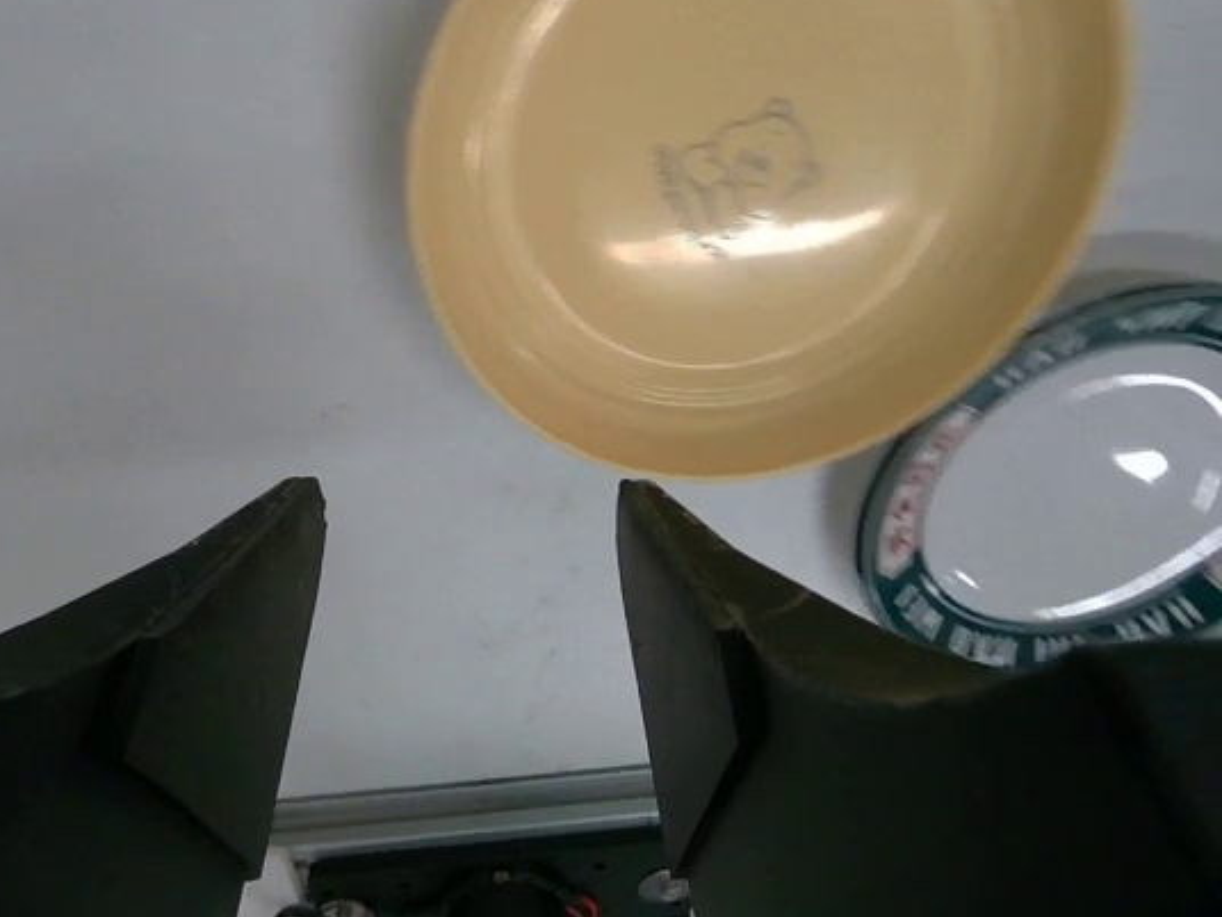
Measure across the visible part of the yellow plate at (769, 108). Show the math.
Actual span: about 19.3 cm
Opposite edges: (411, 158), (1109, 158)
Span in pixels = 1109 - 411 = 698 px
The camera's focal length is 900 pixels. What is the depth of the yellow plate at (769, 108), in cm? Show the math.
Depth = focal length * actual span / span in pixels = 900 * 19.3 / 698 = 24.9 cm
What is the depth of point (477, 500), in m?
0.339
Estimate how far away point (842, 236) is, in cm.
27.5
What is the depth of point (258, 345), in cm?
30.2
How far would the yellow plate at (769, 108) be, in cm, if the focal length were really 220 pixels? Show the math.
Depth = focal length * actual span / span in pixels = 220 * 19.3 / 698 = 6.1 cm
